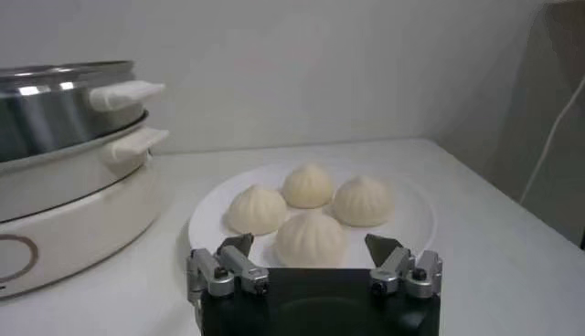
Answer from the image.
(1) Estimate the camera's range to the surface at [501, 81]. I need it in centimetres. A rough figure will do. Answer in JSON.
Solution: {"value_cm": 65}
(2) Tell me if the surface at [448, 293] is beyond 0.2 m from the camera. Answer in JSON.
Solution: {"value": true}
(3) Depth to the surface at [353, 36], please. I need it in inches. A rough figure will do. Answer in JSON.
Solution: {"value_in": 23}
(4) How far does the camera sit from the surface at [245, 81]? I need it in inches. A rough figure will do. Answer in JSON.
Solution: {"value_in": 25}
